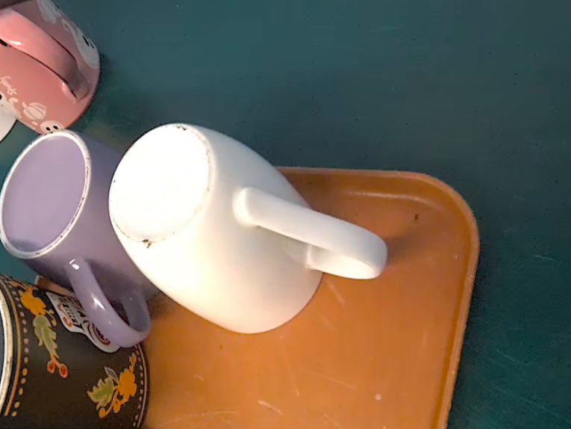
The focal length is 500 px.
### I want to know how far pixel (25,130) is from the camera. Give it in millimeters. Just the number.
426

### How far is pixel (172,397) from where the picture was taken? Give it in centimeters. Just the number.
28.5

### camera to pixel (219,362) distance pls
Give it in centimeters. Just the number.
28.4

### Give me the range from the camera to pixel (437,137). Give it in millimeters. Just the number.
295

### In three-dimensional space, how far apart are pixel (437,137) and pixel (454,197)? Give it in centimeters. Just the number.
3.7

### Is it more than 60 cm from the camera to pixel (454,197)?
no

